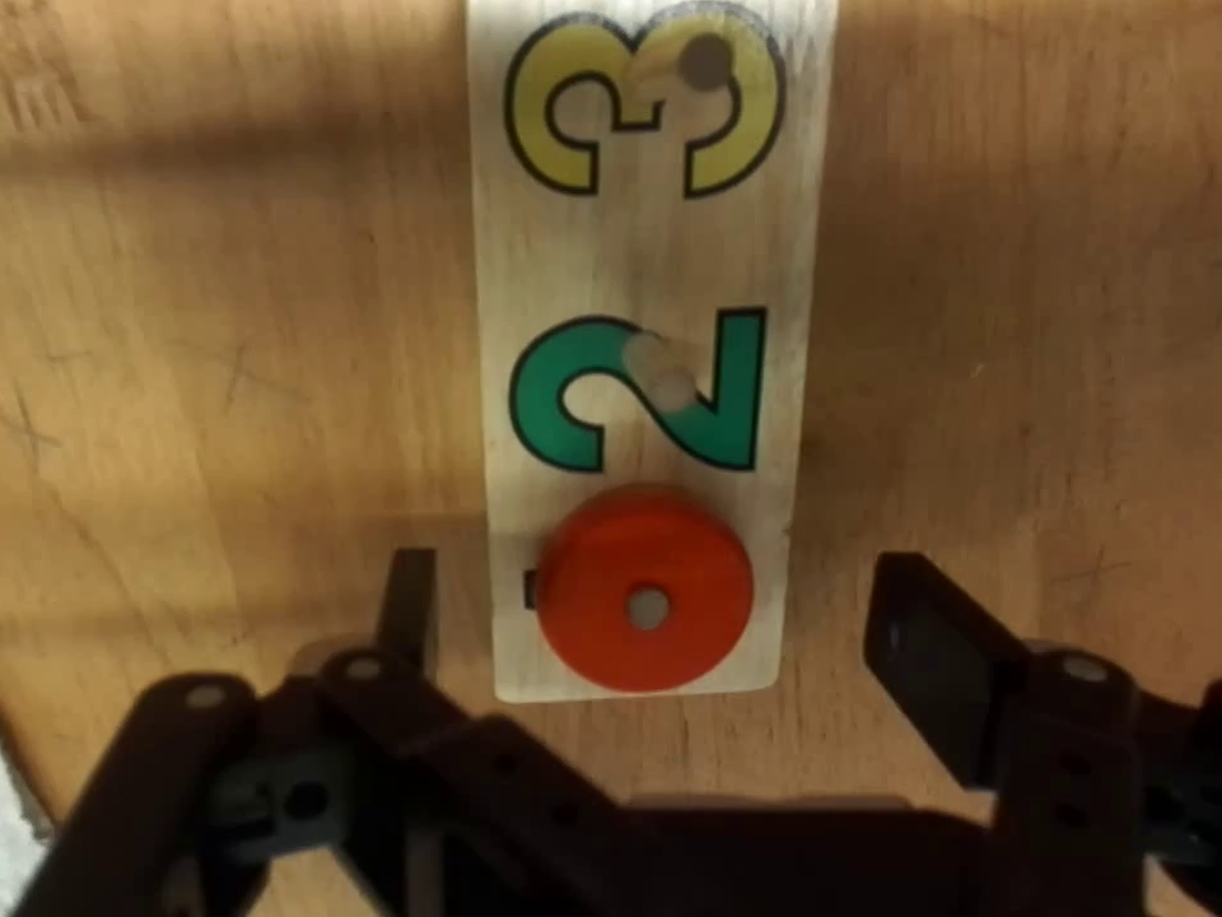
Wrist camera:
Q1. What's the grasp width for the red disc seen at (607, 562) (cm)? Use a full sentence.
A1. The red disc seen at (607, 562) is approximately 3.7 cm in width.

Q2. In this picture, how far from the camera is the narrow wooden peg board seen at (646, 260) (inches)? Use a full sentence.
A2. The narrow wooden peg board seen at (646, 260) is at a depth of 6.1 in.

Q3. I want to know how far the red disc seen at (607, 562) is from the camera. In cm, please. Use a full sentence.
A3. The red disc seen at (607, 562) sits 15.9 cm from the camera.

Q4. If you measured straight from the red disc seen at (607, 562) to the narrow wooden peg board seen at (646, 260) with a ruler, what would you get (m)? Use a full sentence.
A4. The distance from the red disc seen at (607, 562) to the narrow wooden peg board seen at (646, 260) is 0.051 m.

